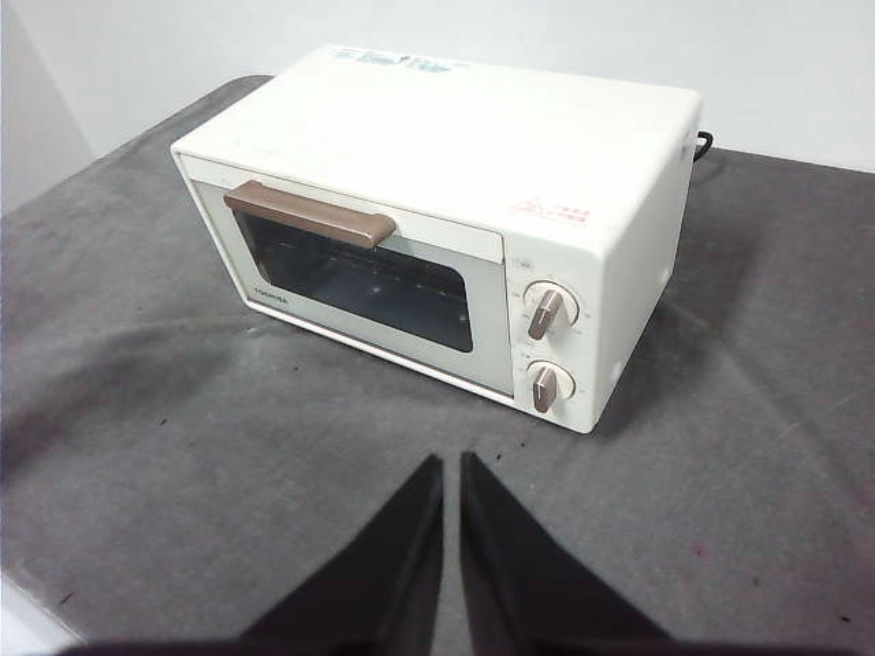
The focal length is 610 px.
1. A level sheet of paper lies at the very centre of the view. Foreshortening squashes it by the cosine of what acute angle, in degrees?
45
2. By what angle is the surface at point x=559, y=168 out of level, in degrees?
1
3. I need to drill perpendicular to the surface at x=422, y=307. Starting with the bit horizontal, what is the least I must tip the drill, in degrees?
3
